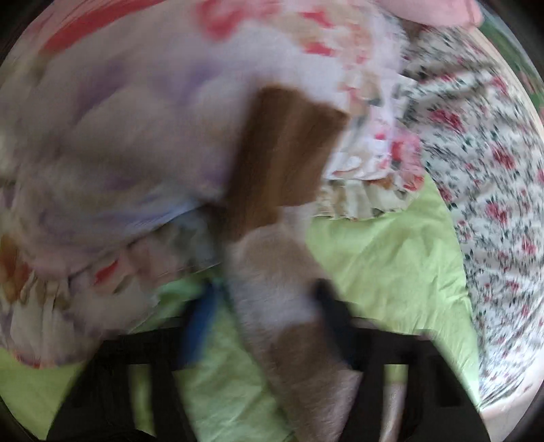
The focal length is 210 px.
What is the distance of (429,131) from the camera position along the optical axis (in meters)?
0.229

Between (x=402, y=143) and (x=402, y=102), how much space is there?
7.2 cm

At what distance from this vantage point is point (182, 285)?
0.127 metres

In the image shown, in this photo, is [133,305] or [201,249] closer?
[133,305]

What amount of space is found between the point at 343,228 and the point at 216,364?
0.180 meters

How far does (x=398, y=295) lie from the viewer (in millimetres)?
223

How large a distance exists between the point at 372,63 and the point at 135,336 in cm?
21.5

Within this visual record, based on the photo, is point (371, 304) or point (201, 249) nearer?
point (201, 249)

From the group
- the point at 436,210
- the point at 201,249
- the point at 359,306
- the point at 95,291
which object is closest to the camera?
the point at 95,291

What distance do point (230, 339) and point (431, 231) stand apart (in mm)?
304

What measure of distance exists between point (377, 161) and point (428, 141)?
0.440ft

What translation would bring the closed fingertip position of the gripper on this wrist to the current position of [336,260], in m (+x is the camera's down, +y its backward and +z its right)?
(0.001, -0.075, 0.069)

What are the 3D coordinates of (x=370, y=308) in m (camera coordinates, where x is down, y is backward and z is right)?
(0.091, -0.199, 0.111)

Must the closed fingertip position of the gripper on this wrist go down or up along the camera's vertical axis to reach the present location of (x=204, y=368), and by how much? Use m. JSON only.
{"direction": "down", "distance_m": 0.074}

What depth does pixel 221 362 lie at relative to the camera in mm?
138

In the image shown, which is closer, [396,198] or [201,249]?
[201,249]

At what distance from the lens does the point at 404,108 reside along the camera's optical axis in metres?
0.237

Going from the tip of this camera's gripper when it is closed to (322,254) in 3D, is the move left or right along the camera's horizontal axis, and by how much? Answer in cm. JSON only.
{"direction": "right", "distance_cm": 5.2}

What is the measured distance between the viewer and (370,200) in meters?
0.233

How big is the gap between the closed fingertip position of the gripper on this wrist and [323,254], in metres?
0.089

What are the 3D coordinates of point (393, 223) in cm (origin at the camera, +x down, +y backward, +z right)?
(-0.4, -23.9, 16.1)

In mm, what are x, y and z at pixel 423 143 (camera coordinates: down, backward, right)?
(-131, -246, 244)

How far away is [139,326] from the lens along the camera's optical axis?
0.099 meters

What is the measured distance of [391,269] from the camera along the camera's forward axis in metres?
0.231

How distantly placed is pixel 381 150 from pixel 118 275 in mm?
272

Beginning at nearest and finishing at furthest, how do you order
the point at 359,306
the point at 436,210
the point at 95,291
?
the point at 95,291
the point at 359,306
the point at 436,210

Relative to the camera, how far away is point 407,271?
0.236m
